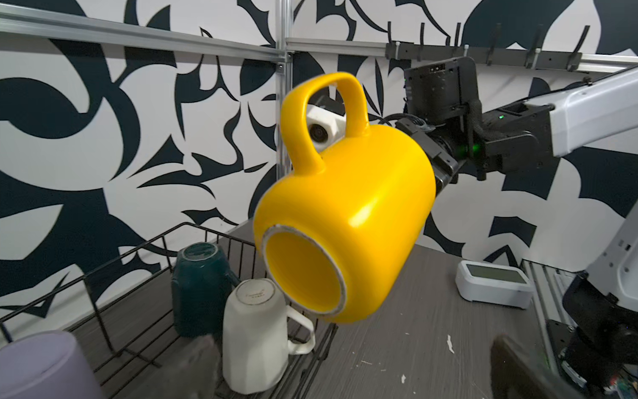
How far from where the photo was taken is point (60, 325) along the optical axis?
0.524 m

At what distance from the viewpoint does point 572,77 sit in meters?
0.527

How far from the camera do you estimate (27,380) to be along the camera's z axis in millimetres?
246

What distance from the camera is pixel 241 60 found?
2.406 feet

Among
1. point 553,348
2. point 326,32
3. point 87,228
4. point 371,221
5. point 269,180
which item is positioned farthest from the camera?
point 269,180

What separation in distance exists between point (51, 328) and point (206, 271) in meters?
0.306

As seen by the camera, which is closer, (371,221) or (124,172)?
(371,221)

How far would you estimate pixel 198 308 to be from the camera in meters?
0.425

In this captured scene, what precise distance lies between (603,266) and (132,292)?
75.8 centimetres

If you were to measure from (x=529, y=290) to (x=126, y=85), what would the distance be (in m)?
0.826

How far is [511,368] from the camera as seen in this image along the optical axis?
7.5cm

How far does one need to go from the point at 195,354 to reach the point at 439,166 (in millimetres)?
205

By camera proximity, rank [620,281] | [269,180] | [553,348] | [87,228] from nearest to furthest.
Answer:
[620,281] < [553,348] < [87,228] < [269,180]

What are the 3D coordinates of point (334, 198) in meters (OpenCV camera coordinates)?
(0.008, -0.001, 0.130)

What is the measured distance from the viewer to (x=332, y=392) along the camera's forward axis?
396 mm

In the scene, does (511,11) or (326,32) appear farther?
(326,32)

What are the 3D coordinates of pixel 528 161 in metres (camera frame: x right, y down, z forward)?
(0.211, -0.036, 0.263)

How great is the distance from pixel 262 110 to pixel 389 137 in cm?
73.1

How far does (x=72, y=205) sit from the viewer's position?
506mm

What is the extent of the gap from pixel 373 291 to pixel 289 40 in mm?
823

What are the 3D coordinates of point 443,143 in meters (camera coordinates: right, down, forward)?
(0.134, -0.056, 0.288)

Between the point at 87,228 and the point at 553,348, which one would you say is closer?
the point at 553,348

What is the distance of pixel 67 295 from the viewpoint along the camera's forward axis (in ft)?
1.720
